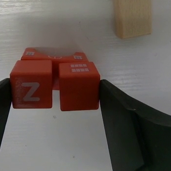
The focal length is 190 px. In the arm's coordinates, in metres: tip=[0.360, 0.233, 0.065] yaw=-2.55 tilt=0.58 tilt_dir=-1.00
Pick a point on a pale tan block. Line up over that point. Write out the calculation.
Pale tan block: pixel (132, 1)
Going straight down, the gripper lands at: (55, 83)
Error right in the picture: about 0.066 m
Error up in the picture: about 0.061 m
Picture right, in the arm's axes = (cos(yaw), sin(yaw)) = (cos(-2.55), sin(-2.55)) = (-0.830, -0.558)
Picture up, in the arm's axes = (-sin(yaw), cos(yaw)) = (0.558, -0.830)
Move = error right * picture right + error up * picture up = 0.066 * (-0.830, -0.558) + 0.061 * (0.558, -0.830) = (-0.021, -0.087) m
Target = tip + move = (0.360, 0.233) + (-0.021, -0.087) = (0.339, 0.146) m
Length of the move = sqrt((-0.021)^2 + (-0.087)^2) = 0.089 m
Lined up already (within 0.02 m)? 0.089 >= 0.02, so no
